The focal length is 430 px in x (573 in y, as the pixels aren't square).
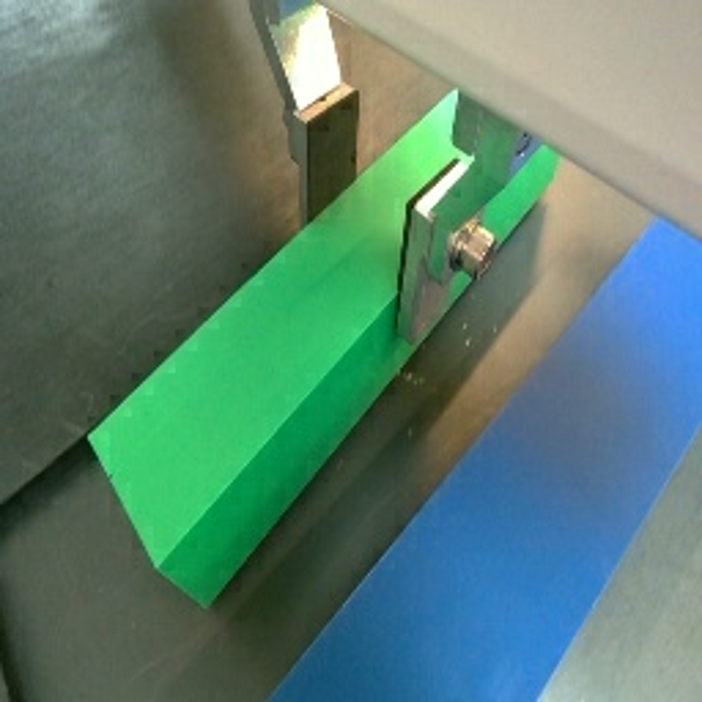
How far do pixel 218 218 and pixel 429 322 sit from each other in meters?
0.092

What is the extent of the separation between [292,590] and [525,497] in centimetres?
7.3

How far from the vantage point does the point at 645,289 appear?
13.2 cm

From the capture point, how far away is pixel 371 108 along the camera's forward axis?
19.9cm

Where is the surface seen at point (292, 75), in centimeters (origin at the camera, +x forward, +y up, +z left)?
(12.2, 6.0, 1.4)

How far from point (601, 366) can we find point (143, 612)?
14.8 centimetres

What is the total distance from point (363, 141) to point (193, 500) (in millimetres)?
146

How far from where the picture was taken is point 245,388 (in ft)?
0.374

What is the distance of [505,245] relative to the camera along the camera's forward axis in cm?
19.5

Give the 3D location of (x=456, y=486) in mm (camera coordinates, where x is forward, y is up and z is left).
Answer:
(107, -25, -28)

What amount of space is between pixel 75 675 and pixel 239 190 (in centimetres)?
13.6

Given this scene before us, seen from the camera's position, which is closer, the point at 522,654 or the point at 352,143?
the point at 522,654

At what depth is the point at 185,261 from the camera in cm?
16.6

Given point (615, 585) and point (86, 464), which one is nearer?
point (615, 585)

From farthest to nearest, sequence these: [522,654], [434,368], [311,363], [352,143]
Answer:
[434,368], [352,143], [311,363], [522,654]

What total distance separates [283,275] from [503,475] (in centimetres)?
7.5

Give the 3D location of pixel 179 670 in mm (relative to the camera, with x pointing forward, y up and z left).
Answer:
(125, -70, 48)

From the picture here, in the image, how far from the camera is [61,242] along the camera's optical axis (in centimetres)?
14.9

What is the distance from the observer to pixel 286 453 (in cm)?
11.8

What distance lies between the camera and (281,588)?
0.135 m

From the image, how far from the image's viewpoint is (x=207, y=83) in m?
0.169

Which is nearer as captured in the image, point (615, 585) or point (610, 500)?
point (610, 500)

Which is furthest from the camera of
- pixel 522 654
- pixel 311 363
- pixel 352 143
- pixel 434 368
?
pixel 434 368
